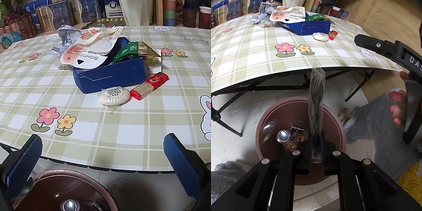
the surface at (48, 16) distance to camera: 750 mm
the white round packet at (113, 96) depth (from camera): 235 mm
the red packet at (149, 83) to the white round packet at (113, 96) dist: 70 mm
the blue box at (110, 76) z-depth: 255 mm
